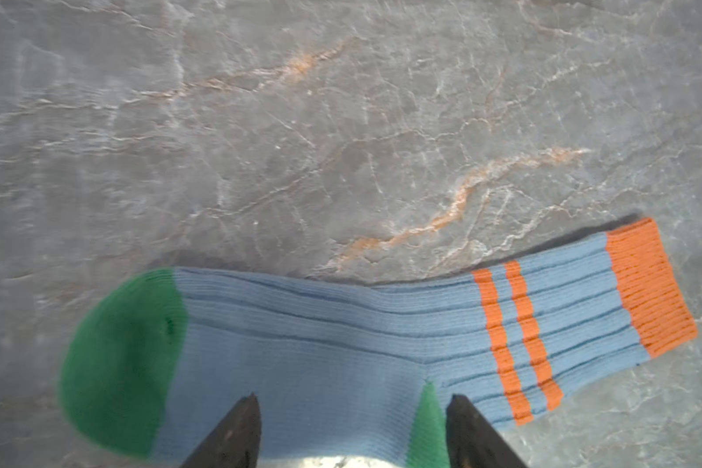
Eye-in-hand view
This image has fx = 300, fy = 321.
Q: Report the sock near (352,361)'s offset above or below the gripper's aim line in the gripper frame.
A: 0.9 in down
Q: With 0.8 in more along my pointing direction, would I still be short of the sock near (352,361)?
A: Yes
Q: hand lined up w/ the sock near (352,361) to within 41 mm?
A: Yes
